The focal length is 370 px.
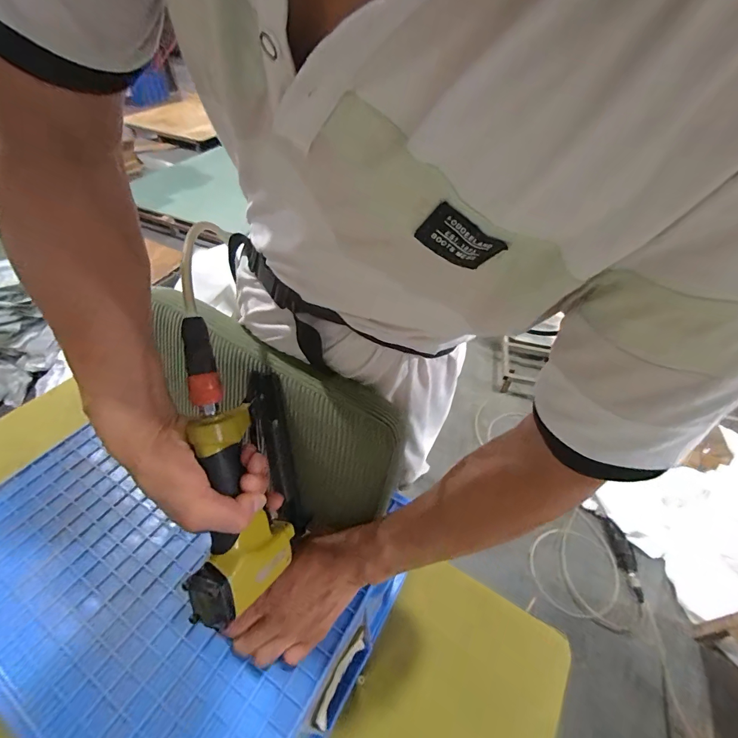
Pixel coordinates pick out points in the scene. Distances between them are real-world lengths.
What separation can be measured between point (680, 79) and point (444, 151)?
79mm

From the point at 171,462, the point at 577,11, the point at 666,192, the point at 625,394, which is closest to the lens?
the point at 577,11

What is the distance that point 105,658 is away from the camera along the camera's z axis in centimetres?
38.2

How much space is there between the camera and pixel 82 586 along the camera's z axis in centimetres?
43.1

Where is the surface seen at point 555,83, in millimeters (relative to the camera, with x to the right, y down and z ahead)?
(67, -103, 135)

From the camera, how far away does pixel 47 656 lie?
14.94 inches

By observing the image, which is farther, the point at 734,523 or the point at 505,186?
the point at 734,523

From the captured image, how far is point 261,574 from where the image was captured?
1.120ft

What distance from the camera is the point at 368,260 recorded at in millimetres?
238

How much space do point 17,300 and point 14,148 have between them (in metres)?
1.56

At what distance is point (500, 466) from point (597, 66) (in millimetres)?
255

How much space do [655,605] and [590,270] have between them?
1.47m

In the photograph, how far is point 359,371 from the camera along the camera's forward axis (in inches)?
15.25

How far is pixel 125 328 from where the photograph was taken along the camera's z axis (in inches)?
11.69

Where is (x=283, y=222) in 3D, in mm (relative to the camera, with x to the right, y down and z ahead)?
(-68, -116, 297)

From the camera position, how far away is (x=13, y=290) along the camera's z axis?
4.548 feet

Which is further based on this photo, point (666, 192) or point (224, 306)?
point (224, 306)

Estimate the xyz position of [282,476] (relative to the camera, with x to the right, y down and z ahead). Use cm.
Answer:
(-9.3, 11.5, 40.2)

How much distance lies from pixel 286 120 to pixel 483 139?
11.8 cm

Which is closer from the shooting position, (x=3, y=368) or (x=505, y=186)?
(x=505, y=186)

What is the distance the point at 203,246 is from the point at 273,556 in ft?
5.31

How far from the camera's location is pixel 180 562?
45.6cm

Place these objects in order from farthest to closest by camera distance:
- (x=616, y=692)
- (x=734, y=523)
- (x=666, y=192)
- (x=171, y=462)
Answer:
(x=734, y=523), (x=616, y=692), (x=171, y=462), (x=666, y=192)
